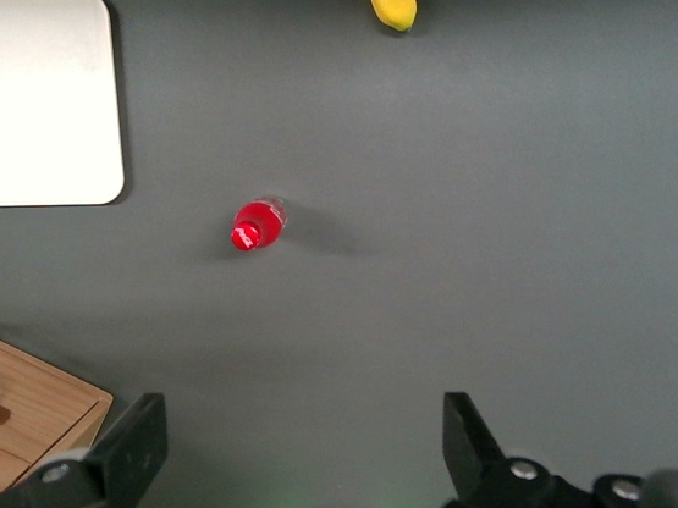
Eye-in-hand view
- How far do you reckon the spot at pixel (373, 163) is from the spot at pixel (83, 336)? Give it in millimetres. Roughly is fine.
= 478
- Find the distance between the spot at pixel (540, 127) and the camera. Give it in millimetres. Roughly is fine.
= 634
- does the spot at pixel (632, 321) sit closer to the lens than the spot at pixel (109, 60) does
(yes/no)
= no
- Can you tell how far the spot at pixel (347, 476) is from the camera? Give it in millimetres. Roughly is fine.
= 728
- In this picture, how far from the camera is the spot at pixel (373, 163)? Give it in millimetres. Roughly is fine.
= 634
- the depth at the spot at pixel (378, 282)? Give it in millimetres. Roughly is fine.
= 667
